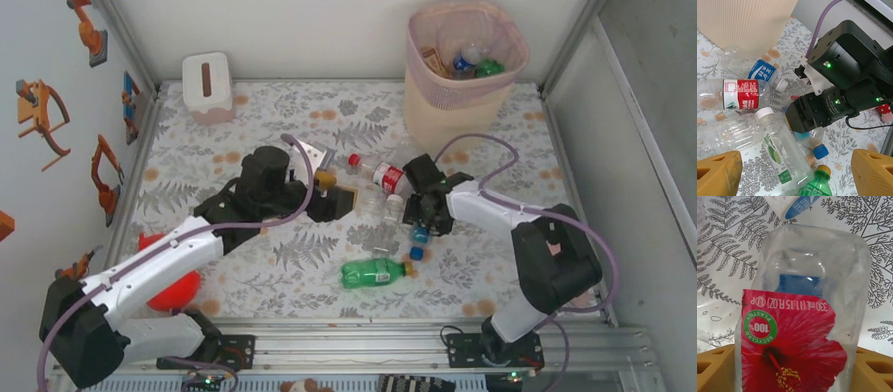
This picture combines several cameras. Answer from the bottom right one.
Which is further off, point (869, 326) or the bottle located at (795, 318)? Point (869, 326) is deeper.
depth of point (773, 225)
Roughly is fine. Roughly 106 mm.
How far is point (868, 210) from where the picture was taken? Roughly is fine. Roughly 104 mm from the viewpoint.
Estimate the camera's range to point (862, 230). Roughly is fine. 106 mm or so.
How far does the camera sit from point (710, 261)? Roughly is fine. The depth is 111 mm.
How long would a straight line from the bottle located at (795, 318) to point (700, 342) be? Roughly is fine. Somewhere around 103 mm.
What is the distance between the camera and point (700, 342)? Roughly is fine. About 122 mm from the camera.
